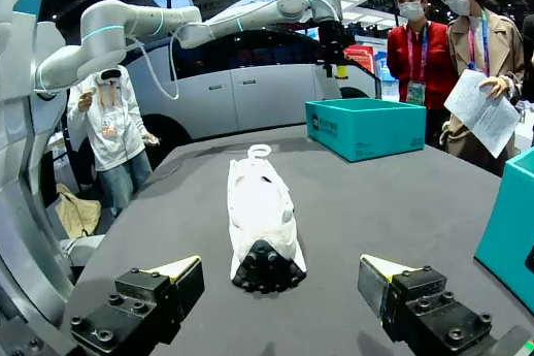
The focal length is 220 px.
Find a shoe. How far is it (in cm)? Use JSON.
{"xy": [268, 263], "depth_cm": 20.3}
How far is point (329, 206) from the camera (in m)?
0.389
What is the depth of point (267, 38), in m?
2.407
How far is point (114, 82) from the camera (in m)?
0.943
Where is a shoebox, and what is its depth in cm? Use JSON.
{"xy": [360, 129], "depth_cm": 53.5}
